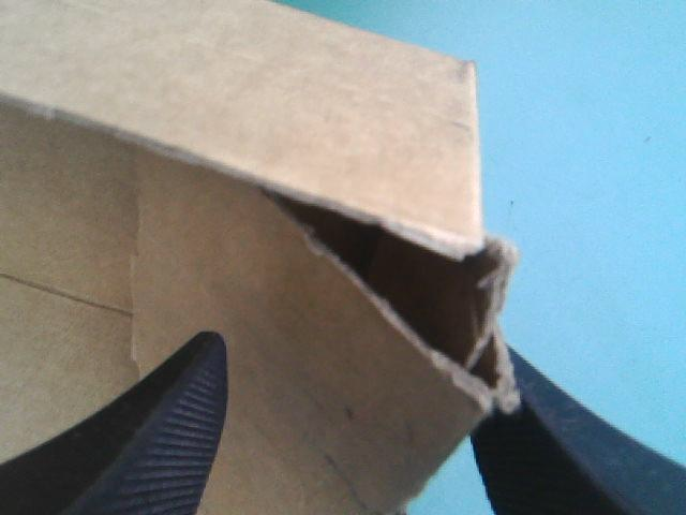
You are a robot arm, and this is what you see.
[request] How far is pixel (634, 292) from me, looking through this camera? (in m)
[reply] Its depth is about 0.297 m.
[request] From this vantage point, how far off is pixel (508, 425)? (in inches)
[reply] Close to 3.8 in.
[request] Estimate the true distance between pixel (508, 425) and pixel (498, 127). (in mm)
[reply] approx 239 mm
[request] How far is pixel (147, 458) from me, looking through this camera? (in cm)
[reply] About 7.7 cm.
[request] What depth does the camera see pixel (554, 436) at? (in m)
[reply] Maybe 0.080 m.
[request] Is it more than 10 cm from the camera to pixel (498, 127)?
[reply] Yes
